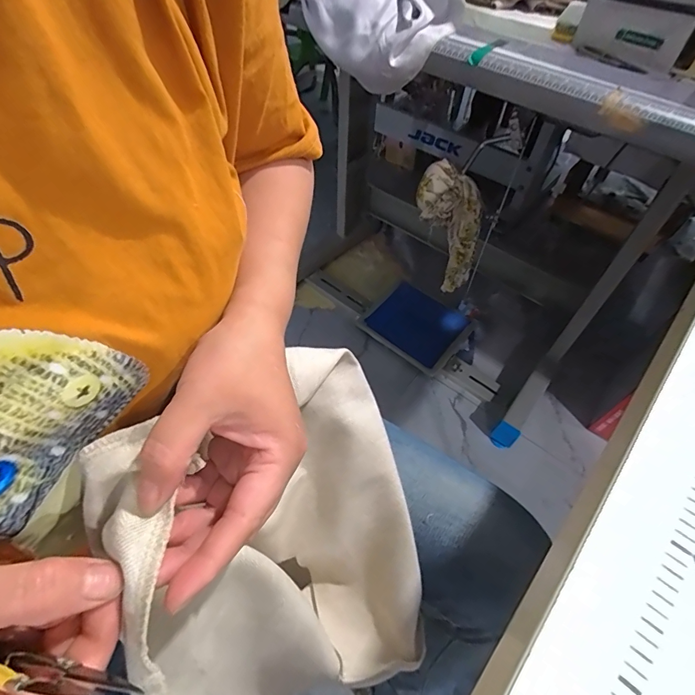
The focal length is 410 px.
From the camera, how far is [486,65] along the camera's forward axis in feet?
1.84

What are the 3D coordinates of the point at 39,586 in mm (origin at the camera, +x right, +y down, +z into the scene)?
(-113, 88, 149)

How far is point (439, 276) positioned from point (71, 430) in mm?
1296

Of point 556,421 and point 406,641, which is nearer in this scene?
point 406,641

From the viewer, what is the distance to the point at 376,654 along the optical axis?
32.6 centimetres

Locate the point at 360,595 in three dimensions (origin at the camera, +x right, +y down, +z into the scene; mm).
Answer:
(12, 215, 351)

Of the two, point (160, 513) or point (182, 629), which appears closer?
point (160, 513)

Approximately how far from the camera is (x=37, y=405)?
0.534ft

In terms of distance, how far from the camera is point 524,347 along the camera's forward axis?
3.805 feet

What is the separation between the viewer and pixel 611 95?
51.4 cm

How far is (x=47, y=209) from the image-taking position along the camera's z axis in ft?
0.53

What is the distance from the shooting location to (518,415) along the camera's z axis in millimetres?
1097

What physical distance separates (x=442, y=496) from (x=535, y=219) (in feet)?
4.56

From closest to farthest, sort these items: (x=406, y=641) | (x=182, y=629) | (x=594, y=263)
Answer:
1. (x=182, y=629)
2. (x=406, y=641)
3. (x=594, y=263)

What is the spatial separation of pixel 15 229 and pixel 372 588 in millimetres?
348

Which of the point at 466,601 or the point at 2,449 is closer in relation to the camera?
the point at 2,449

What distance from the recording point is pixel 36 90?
140mm

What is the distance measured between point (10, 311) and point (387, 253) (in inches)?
53.73

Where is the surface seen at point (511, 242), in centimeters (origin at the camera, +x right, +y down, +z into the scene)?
(61.4, -39.2, 152.0)

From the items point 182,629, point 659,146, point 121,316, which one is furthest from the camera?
point 659,146

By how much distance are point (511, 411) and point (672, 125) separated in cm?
76.1

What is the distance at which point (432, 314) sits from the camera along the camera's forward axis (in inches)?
46.60

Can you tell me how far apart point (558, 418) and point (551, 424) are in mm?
28
